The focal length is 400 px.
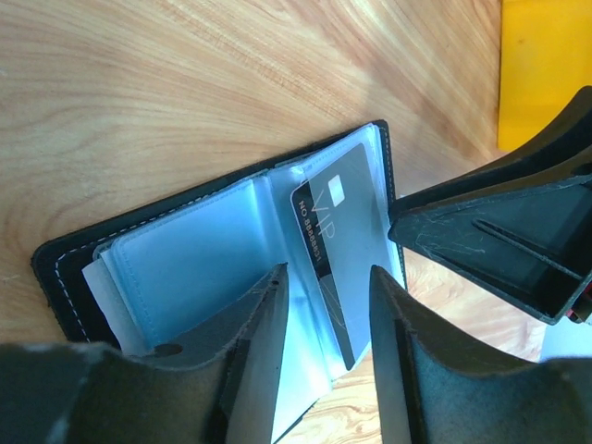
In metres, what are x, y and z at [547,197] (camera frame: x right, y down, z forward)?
(0.101, -0.010, 0.151)

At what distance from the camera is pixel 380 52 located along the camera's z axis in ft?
0.622

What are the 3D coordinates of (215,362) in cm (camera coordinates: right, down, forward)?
(-1.3, 2.3, 6.5)

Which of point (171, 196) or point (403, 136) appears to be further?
point (403, 136)

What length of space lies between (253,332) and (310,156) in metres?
0.082

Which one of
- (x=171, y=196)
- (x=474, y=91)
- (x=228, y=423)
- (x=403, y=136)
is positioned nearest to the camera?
(x=228, y=423)

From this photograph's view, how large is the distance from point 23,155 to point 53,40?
0.028m

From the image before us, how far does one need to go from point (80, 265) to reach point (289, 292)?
0.230 ft

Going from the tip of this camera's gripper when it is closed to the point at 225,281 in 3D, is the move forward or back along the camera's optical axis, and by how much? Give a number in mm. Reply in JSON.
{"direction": "back", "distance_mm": 19}

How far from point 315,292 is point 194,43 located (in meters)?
0.095

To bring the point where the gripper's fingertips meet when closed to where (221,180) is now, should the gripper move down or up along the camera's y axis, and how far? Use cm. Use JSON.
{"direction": "up", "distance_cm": 3.3}

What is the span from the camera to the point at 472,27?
0.260m

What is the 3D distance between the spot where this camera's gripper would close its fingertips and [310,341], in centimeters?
3.1

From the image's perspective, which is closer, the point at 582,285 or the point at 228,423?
the point at 228,423

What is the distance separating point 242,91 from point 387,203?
93 millimetres

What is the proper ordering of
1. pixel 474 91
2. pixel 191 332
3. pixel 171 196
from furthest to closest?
pixel 474 91 > pixel 171 196 > pixel 191 332

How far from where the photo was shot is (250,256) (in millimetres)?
137

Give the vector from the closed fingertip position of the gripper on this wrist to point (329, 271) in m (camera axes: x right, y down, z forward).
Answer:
(0.002, 0.001, 0.008)

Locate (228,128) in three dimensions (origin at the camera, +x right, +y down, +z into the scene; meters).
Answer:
(-0.022, -0.031, 0.135)

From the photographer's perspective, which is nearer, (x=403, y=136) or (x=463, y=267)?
(x=463, y=267)

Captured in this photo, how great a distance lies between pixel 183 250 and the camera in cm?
12.0

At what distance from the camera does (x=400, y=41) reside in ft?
0.659

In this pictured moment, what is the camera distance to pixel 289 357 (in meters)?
0.150

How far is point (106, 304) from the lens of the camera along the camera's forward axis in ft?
0.352

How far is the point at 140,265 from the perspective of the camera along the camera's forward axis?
0.364 feet

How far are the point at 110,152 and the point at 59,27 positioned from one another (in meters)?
0.030

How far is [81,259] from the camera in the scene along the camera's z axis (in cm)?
10.5
